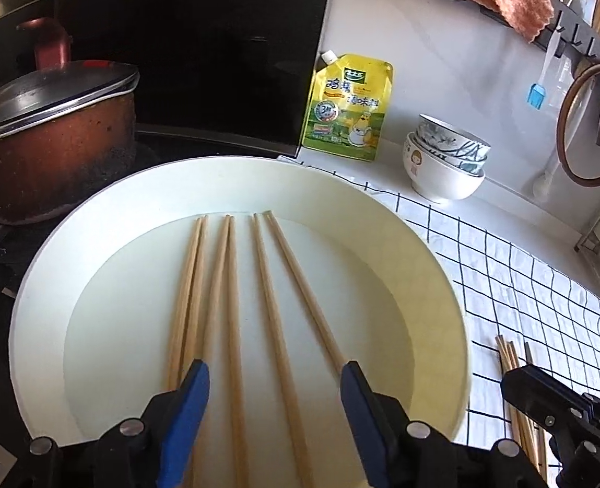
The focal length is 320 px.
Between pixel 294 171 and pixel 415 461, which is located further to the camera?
pixel 294 171

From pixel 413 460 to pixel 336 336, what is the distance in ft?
0.546

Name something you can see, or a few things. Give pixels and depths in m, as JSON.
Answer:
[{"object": "basin", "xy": [432, 270], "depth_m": 0.228}]

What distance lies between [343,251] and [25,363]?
267 mm

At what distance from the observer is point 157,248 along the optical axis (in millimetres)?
256

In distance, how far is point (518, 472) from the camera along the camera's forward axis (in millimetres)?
50

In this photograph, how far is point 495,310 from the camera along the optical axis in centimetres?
32.4

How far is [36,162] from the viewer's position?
0.172 m

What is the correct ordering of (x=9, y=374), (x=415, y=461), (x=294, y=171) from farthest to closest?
(x=294, y=171)
(x=9, y=374)
(x=415, y=461)

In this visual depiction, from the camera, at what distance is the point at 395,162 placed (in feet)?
1.765

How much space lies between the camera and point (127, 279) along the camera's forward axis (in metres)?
0.226

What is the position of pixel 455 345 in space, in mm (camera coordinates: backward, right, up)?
(-184, 103, -63)

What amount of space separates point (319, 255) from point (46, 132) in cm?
24.9

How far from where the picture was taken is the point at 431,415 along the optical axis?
6.40 inches

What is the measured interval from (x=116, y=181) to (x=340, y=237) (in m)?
0.206

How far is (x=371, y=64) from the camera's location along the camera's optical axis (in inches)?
17.98

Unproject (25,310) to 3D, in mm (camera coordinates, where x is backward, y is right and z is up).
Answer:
(-133, -160, -33)

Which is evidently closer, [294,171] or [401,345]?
[401,345]
